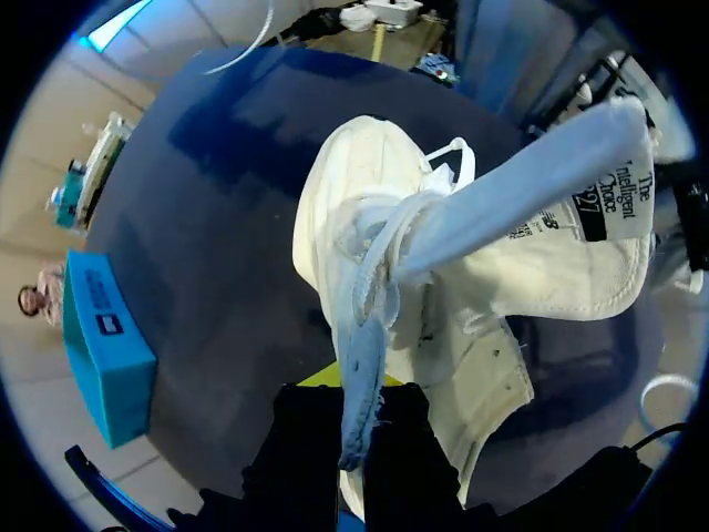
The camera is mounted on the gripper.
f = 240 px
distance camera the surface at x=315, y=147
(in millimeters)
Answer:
The camera is 273 mm from the surface at x=315, y=147.
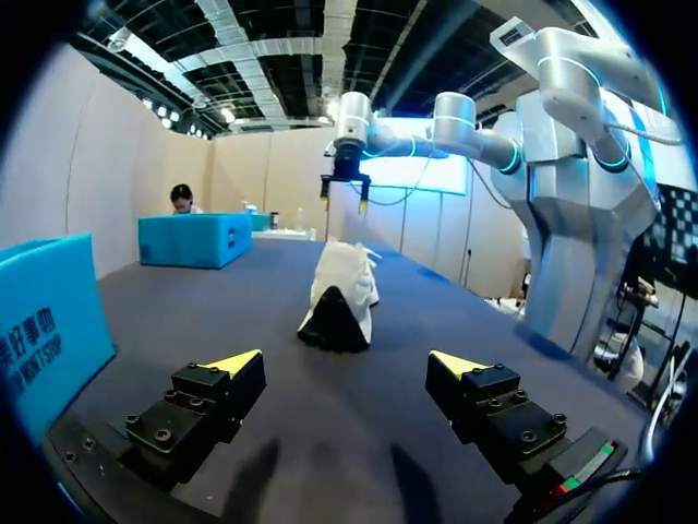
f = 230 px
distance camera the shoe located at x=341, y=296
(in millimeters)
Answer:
The camera is 248 mm from the shoe located at x=341, y=296.
